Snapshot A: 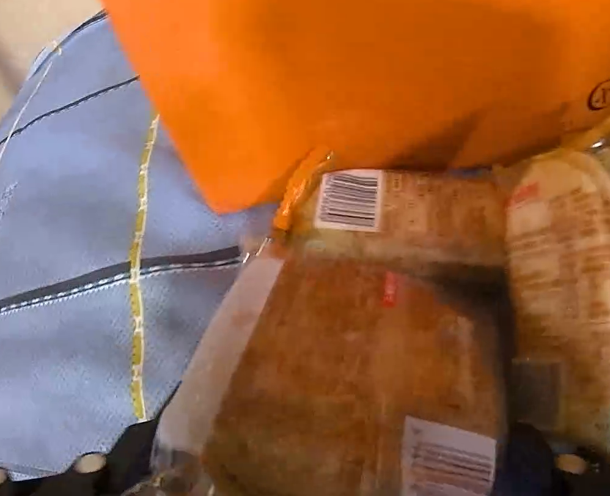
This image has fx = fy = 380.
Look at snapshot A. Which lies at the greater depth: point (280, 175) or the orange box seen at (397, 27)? Point (280, 175).
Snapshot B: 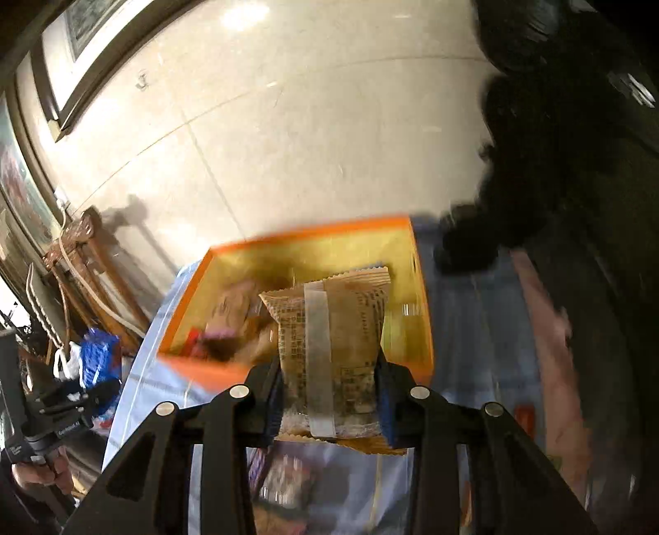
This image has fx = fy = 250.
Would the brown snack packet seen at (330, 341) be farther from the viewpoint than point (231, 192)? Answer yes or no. No.
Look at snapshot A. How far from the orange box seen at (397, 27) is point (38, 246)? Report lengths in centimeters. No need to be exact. 19 cm.
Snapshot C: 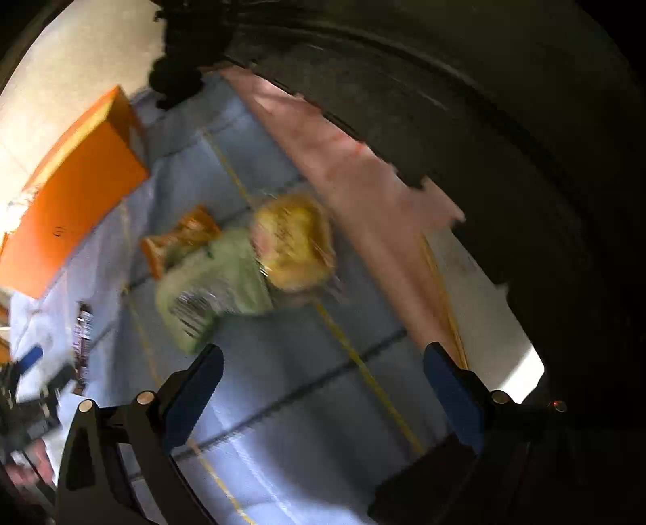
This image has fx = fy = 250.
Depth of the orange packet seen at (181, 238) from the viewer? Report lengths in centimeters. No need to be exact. 22 cm.
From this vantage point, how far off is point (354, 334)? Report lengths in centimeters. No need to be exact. 19 cm.
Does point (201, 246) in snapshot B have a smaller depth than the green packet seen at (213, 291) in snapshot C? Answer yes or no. No.
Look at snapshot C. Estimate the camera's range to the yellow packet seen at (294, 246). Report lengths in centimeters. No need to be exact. 20 cm.
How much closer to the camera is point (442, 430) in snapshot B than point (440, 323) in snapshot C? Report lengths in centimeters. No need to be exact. 14 cm.
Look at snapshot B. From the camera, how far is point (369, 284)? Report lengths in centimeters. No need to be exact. 10 cm.
